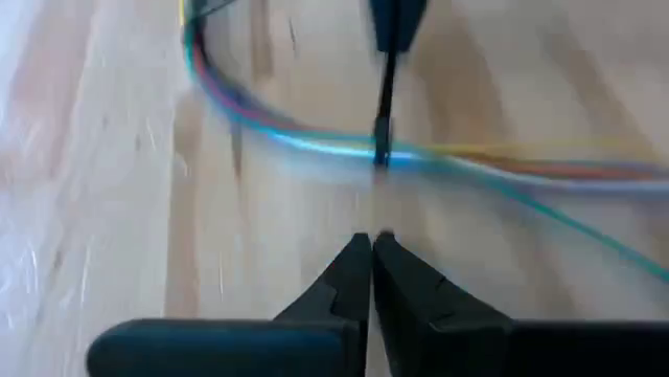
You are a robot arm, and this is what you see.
In this image, which is closer: pixel column 366, row 28 or pixel column 154, row 314?
Pixel column 154, row 314.
Depth estimate for pixel column 646, row 222, please.
11 cm.
Tell me the distance from the viewpoint to pixel column 79, row 320.
10 cm.
Between pixel column 79, row 320 and pixel column 367, row 220, what's the distance?
10 cm.
Depth difference? pixel column 569, row 18 vs. pixel column 367, row 220.
4 cm.
Estimate, in the real 3D scene, the distance from pixel column 646, row 222 to pixel column 569, row 18.
10 cm.
Is distance camera to pixel column 113, row 125 smaller than 7 cm? Return a boolean.
False
